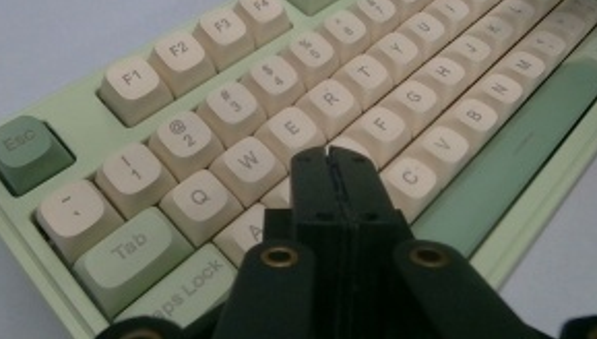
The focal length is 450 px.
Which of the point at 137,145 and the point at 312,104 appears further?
the point at 312,104

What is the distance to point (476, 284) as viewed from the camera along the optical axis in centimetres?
6.3

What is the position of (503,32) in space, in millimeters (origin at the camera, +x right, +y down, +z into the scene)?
(82, -56, 182)

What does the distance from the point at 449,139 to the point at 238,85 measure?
0.233ft

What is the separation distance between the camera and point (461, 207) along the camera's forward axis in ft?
0.452

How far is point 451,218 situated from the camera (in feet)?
0.445

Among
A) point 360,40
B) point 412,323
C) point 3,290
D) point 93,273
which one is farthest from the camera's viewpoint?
point 360,40

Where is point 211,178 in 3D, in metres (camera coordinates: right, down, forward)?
(-0.025, 0.003, 0.129)

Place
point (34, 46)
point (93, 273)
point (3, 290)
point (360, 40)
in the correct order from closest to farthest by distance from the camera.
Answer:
point (93, 273) < point (3, 290) < point (360, 40) < point (34, 46)

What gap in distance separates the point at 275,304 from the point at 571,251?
146 mm

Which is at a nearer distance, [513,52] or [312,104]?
[312,104]

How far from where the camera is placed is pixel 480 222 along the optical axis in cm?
13.7

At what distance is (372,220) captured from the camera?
0.074 m

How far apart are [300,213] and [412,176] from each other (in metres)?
0.073

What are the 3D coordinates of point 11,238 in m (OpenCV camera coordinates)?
(-0.078, 0.019, 0.117)

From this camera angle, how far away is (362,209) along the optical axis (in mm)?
77

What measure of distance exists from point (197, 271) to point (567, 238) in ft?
0.441

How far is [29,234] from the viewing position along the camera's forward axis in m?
0.118

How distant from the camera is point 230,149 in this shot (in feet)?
0.442

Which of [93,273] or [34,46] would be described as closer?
[93,273]

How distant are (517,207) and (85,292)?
0.130 m

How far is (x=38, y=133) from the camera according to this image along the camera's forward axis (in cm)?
12.3

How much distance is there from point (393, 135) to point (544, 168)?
0.177 ft
